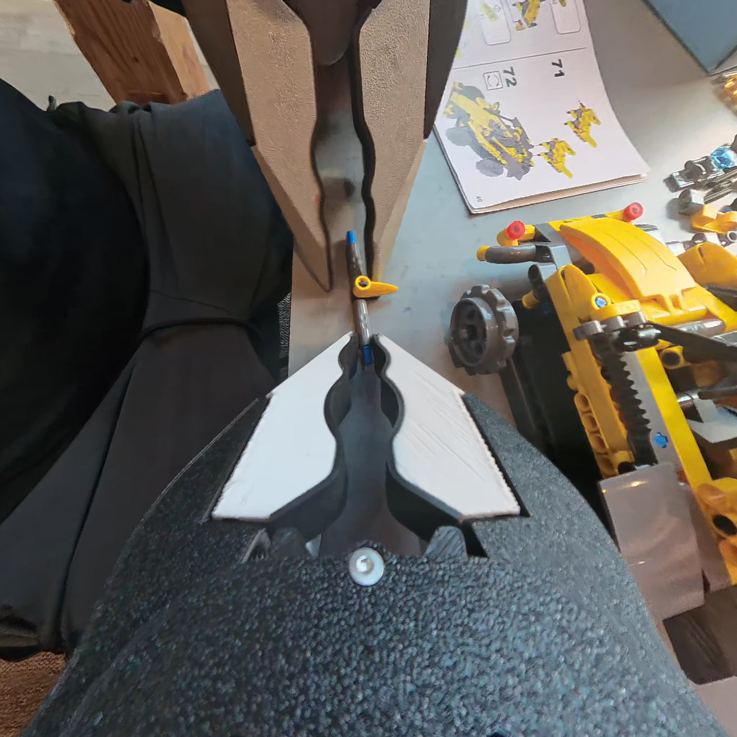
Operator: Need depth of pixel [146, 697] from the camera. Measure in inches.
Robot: 1.5 in.
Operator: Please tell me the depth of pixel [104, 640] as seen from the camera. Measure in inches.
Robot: 1.8 in.
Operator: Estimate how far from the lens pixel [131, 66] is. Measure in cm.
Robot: 70.2 cm.
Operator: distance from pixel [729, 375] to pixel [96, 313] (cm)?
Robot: 31.5 cm.
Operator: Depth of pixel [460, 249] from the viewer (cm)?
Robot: 17.4 cm.
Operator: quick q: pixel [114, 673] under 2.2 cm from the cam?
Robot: No.
